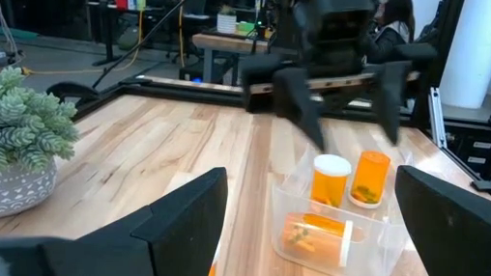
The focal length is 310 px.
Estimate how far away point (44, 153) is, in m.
0.317
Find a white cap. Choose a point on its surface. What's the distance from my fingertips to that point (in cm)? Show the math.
Where the fingertips would meet: pixel (315, 181), depth ≈ 11.0 cm
White cap: pixel (332, 165), depth ≈ 38.7 cm
Forward = object depth − fingertip depth = 38.7 − 11.0 = 27.7 cm
Right of the fingertips ≈ 4.7 cm
Down from the fingertips ≈ 2.8 cm
Distance = √(forward² + right² + down²) = √(27.7² + 4.7² + 2.8²) = 28.2 cm
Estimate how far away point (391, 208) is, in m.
0.443
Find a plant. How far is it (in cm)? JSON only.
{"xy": [25, 129], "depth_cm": 30.2}
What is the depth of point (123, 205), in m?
0.381
